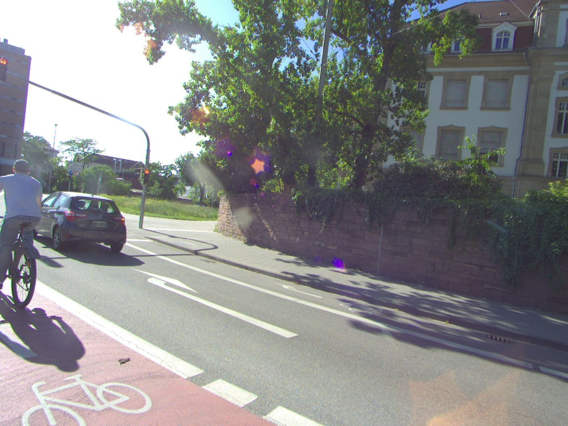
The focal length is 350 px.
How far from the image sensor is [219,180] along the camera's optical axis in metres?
18.7

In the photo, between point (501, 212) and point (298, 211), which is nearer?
point (501, 212)

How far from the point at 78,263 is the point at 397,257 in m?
8.65

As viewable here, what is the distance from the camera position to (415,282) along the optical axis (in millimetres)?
10342

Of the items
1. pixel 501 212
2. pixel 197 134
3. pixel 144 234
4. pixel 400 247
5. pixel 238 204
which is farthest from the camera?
pixel 238 204

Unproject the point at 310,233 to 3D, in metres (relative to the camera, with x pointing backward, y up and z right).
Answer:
(-13.42, -0.76, 1.01)

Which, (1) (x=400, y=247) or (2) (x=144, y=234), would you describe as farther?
(2) (x=144, y=234)

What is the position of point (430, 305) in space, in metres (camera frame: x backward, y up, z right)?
(-7.94, -2.03, 3.34)

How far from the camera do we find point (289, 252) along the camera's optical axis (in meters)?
14.3

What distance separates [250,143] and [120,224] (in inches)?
415

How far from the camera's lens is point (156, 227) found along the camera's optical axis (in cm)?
2095

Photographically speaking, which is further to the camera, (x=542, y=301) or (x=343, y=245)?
(x=343, y=245)

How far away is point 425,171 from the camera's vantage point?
10.9 metres

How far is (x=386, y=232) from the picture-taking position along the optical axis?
1109 centimetres

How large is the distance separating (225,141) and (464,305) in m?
12.6

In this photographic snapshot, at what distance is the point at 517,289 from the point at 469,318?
2.72 metres

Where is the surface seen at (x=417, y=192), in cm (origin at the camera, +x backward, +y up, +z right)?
(-1086, 62, 413)

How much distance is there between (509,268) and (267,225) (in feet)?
31.4

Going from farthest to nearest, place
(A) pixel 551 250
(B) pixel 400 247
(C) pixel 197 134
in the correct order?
(C) pixel 197 134
(B) pixel 400 247
(A) pixel 551 250

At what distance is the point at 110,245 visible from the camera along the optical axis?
32.8 feet

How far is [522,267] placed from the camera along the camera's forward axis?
8.73 meters

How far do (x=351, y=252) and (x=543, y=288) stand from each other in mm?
5331

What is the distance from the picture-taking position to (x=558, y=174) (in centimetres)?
2610
